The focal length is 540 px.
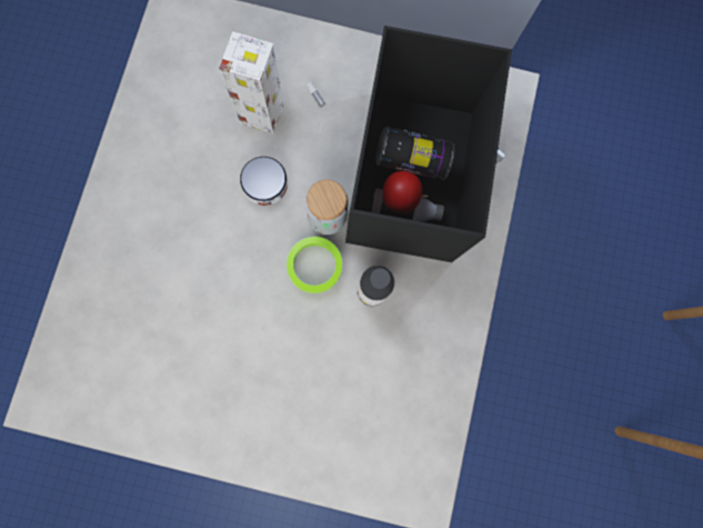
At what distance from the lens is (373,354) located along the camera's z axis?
967mm

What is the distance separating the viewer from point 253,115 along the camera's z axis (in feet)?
3.17

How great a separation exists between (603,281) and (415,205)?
39.89 inches

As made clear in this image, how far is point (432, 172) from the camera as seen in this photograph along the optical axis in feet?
2.99

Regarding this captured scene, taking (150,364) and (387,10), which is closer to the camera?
(150,364)

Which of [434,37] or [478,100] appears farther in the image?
[478,100]

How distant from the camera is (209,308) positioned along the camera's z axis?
3.178 ft

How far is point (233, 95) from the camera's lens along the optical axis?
2.977 ft

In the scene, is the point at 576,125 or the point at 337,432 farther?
the point at 576,125

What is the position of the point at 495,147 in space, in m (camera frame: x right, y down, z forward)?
(0.214, -0.173, 0.806)

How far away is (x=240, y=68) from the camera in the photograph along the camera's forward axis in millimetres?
828

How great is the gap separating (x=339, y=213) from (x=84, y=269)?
47.4 cm

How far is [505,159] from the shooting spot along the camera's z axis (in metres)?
1.04

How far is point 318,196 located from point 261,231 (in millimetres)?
160

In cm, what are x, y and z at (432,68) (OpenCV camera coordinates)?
(13.7, -32.9, 91.6)

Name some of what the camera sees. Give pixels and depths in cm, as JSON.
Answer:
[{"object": "box", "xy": [252, 81], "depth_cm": 83.8}, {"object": "bottle", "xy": [375, 285], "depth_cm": 82.2}, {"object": "jar", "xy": [327, 207], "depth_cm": 88.9}, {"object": "can", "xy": [263, 180], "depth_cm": 97.5}]

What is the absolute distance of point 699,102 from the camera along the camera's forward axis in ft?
5.82

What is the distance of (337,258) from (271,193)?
165mm
